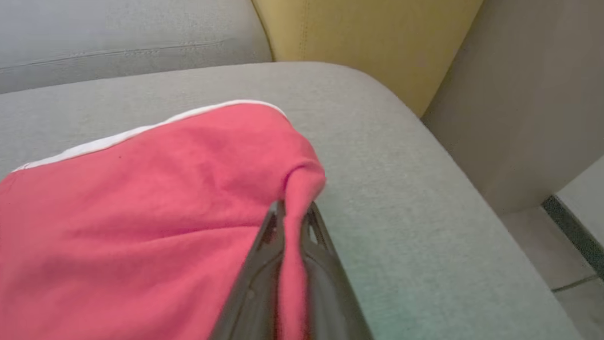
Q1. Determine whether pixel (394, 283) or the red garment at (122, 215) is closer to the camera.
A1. the red garment at (122, 215)

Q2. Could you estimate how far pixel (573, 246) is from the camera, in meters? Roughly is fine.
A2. 0.61 meters from the camera.

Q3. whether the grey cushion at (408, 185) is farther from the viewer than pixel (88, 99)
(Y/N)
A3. N

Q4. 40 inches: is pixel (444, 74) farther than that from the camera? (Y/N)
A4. N

